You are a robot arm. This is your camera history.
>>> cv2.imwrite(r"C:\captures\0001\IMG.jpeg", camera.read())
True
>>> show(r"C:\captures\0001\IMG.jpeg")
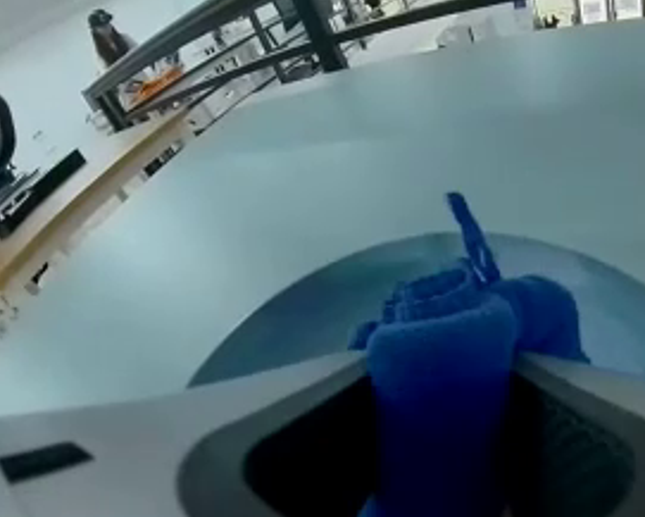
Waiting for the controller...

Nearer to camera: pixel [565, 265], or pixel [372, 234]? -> pixel [565, 265]
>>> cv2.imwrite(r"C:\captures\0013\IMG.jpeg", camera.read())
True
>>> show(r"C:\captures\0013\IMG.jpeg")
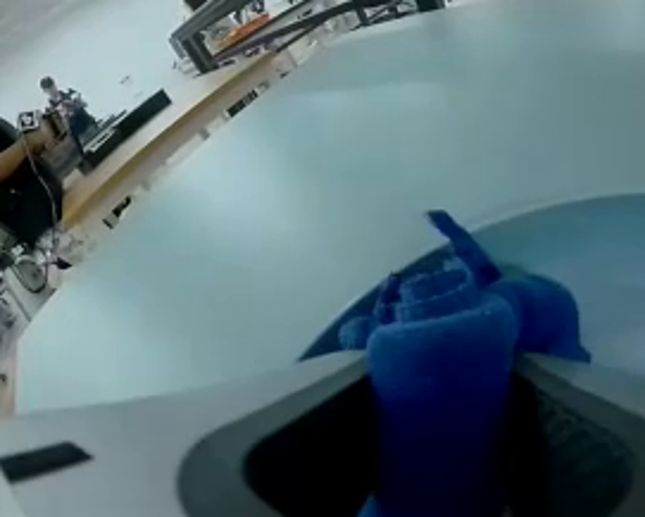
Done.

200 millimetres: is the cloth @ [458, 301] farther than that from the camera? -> no
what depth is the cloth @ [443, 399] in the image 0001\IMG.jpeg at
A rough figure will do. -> approx. 85 millimetres
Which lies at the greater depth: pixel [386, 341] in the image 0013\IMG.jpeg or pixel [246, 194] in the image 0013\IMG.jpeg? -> pixel [246, 194] in the image 0013\IMG.jpeg
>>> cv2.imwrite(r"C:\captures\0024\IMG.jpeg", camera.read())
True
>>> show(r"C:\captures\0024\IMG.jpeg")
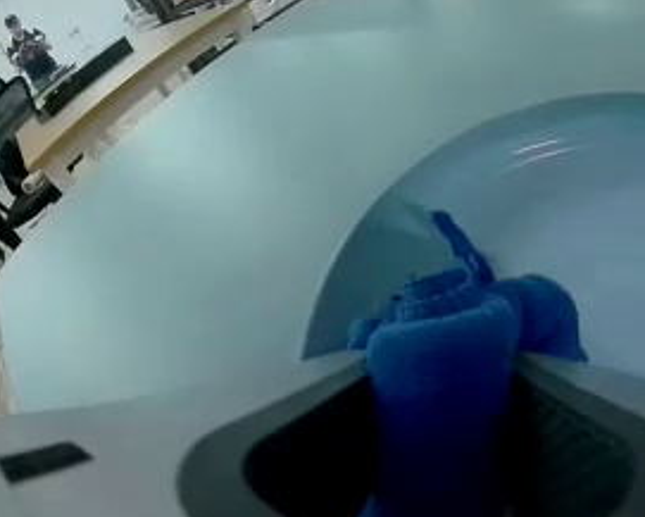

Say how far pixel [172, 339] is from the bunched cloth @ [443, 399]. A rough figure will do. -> approx. 185 millimetres
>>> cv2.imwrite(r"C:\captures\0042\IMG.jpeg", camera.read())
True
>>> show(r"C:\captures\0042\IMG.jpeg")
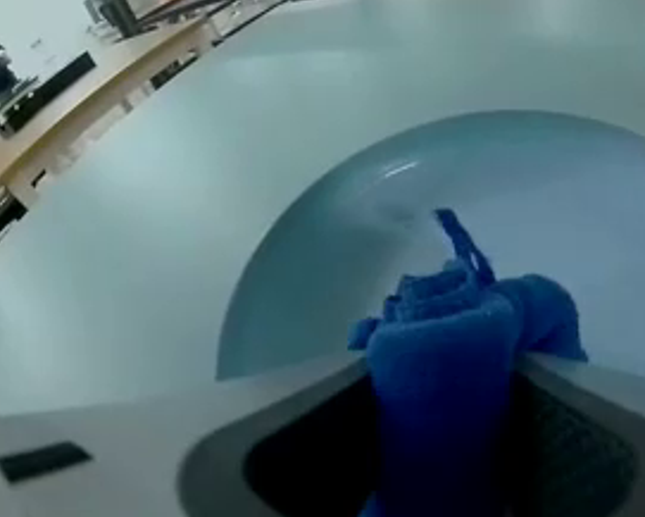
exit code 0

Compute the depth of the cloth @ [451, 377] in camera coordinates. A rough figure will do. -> approx. 82 millimetres
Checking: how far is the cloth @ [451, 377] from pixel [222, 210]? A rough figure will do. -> approx. 249 millimetres
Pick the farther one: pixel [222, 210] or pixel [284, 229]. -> pixel [222, 210]
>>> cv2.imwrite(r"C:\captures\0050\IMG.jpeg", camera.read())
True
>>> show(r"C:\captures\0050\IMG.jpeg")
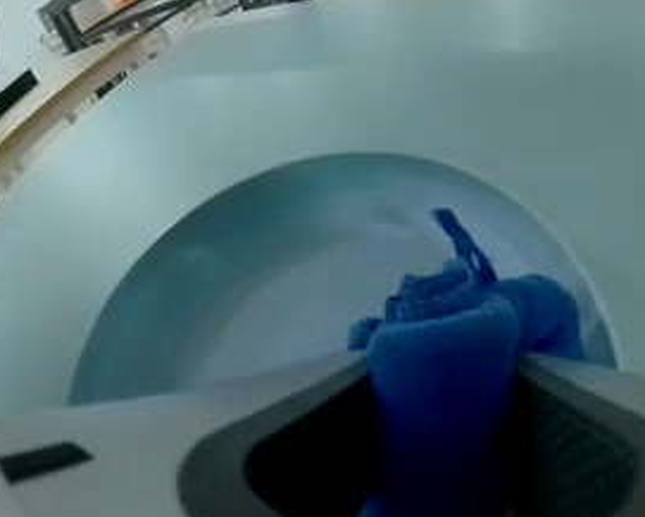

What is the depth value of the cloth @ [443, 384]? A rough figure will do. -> approx. 84 millimetres
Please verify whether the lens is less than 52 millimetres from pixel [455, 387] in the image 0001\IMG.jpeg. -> no
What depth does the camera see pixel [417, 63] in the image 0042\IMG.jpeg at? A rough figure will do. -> approx. 332 millimetres
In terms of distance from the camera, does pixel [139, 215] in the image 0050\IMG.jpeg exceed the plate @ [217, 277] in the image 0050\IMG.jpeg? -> yes
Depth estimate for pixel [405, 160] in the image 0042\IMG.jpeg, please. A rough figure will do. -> approx. 211 millimetres
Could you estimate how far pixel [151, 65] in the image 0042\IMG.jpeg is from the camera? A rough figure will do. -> approx. 1025 millimetres
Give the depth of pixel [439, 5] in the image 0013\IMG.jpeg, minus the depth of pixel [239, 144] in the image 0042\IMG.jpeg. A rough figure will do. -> 343 millimetres
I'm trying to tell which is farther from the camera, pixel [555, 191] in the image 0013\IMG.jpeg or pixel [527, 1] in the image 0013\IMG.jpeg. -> pixel [527, 1] in the image 0013\IMG.jpeg
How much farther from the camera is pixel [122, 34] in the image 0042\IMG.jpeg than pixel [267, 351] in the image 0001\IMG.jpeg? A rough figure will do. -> 1455 millimetres
